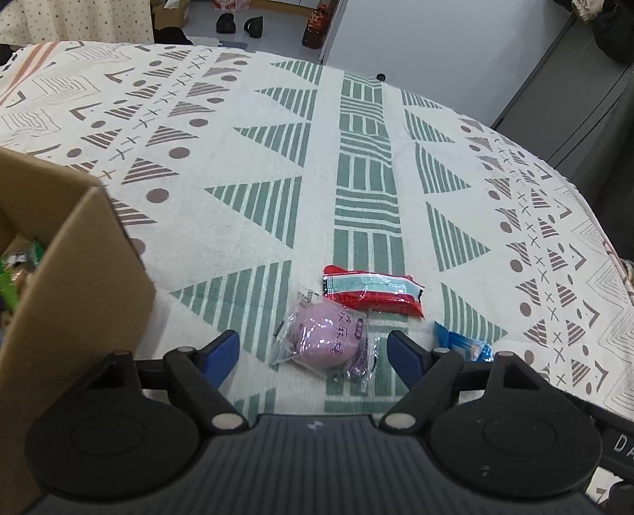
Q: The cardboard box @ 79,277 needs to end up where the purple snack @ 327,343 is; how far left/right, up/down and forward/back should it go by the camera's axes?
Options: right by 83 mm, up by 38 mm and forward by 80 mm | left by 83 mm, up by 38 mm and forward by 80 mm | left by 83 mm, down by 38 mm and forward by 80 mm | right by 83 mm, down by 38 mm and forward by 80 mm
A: right by 83 mm, down by 38 mm and forward by 80 mm
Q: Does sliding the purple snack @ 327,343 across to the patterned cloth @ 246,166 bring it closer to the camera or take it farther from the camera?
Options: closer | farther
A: farther
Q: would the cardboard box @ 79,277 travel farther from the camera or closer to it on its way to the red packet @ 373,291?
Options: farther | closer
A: farther
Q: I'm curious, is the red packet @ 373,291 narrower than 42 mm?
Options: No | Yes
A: Yes
